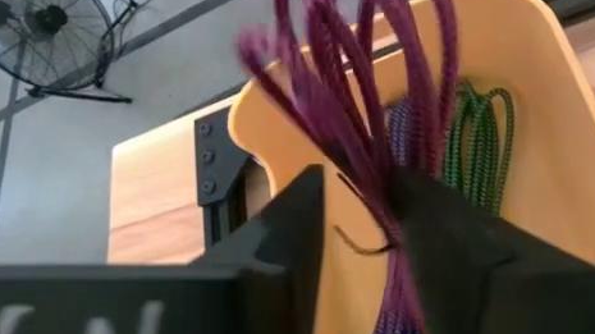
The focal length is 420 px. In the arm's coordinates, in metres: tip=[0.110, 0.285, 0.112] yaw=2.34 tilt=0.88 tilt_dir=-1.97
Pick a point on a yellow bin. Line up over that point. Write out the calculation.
Yellow bin: pixel (573, 198)
Where the gripper would land: (364, 186)
Offset right in the picture ~ 0.057 m
Offset up in the picture ~ 0.014 m, ignoring height (the point only appears below the landing spot because of the viewpoint)
Picture right, in the arm's axes = (cos(yaw), sin(yaw)) = (cos(2.34), sin(2.34)) = (-0.696, 0.718)
Picture up, in the arm's axes = (-sin(yaw), cos(yaw)) = (-0.718, -0.696)
Move = offset right * picture right + offset up * picture up = 0.057 * (-0.696, 0.718) + 0.014 * (-0.718, -0.696) = (-0.050, 0.031) m
New position = tip + move = (0.110, 0.285) + (-0.050, 0.031) = (0.060, 0.316) m
Distance to move = sqrt((-0.050)**2 + 0.031**2) = 0.059 m
Already lined up (within 0.02 m)? 0.059 >= 0.02, so no
